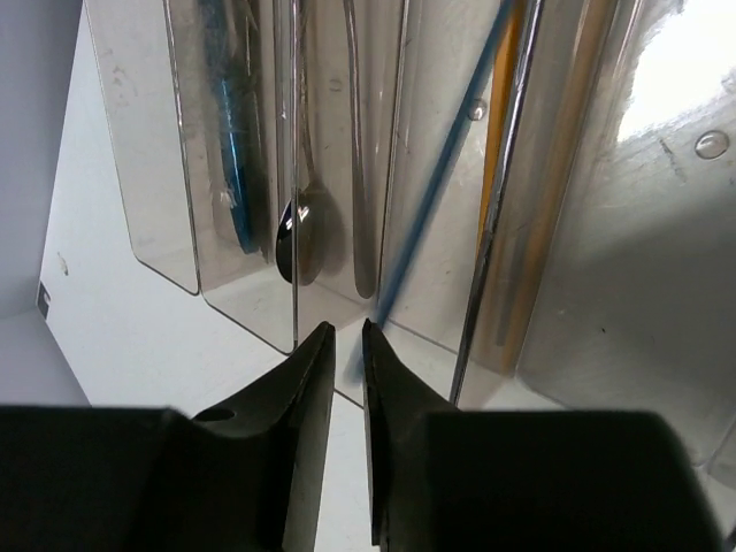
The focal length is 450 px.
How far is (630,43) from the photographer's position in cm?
13.8

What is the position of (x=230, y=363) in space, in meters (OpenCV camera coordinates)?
(-0.118, 0.069, 0.384)

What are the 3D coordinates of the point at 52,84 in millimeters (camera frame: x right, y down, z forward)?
(-298, -187, 419)

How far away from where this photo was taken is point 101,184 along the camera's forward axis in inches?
17.30

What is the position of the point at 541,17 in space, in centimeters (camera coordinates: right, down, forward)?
(5.8, -8.9, 15.0)

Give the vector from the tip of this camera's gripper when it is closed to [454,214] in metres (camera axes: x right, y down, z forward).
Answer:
(0.044, -0.047, 0.048)

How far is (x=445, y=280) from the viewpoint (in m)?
0.212

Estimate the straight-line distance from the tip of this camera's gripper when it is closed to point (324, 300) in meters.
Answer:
0.127

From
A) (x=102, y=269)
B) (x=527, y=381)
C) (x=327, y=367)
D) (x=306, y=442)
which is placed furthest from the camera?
(x=102, y=269)

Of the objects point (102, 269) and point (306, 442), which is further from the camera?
point (102, 269)

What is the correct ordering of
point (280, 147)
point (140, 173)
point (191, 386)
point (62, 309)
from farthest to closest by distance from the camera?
point (62, 309), point (191, 386), point (140, 173), point (280, 147)

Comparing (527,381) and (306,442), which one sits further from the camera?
(527,381)

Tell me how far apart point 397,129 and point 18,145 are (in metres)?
0.462

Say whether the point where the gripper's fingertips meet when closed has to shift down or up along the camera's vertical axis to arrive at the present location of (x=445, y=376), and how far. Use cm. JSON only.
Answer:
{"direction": "down", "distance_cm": 3.2}

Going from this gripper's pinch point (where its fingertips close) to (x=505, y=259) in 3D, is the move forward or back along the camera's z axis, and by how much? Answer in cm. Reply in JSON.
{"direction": "forward", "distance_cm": 3.8}

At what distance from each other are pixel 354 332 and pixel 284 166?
0.344 feet

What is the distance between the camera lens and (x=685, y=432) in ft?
0.542

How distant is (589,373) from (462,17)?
14.7 cm

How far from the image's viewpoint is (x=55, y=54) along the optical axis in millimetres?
397

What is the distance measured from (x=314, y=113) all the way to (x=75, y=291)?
0.550 metres

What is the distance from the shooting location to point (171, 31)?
0.880 ft

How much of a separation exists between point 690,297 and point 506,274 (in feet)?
0.211

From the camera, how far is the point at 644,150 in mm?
145

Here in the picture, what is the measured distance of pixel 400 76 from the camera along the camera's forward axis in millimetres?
193

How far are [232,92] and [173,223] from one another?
0.099 metres

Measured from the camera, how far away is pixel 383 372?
101 millimetres

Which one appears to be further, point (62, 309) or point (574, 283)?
point (62, 309)
